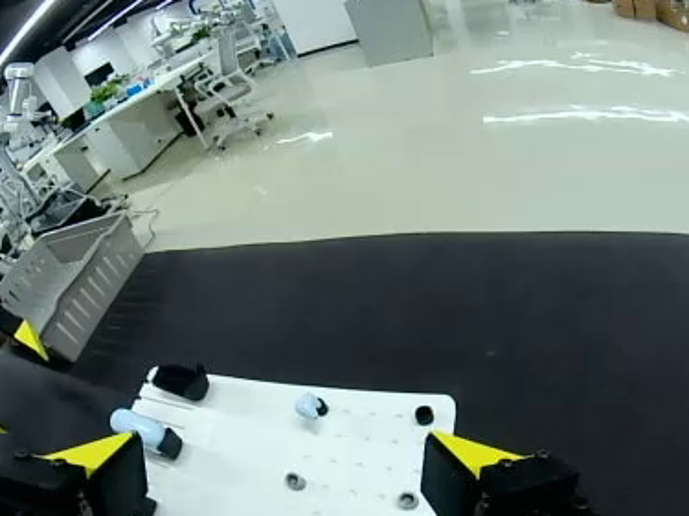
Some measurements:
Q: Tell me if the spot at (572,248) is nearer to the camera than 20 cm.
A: No
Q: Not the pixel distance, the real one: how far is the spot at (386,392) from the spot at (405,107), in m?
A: 2.686 m
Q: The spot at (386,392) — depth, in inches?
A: 10.8 in
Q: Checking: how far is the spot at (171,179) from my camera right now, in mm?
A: 3070 mm
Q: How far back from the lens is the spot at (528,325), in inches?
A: 11.2 in
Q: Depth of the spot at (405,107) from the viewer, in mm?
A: 2645 mm
